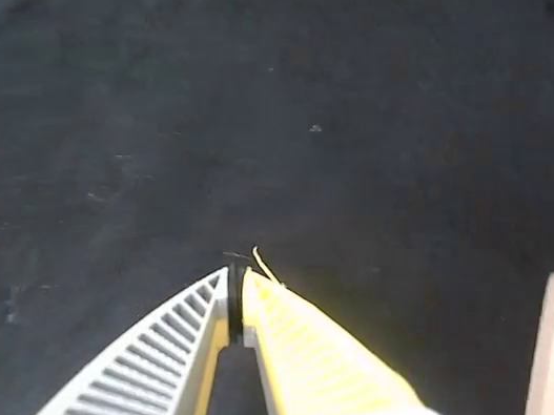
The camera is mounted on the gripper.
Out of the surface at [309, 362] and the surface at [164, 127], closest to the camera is the surface at [309, 362].
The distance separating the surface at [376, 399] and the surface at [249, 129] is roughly 11.0 centimetres.
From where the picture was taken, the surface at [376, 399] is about 8.3 centimetres away.
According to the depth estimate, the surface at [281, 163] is 16.9 centimetres from the camera.
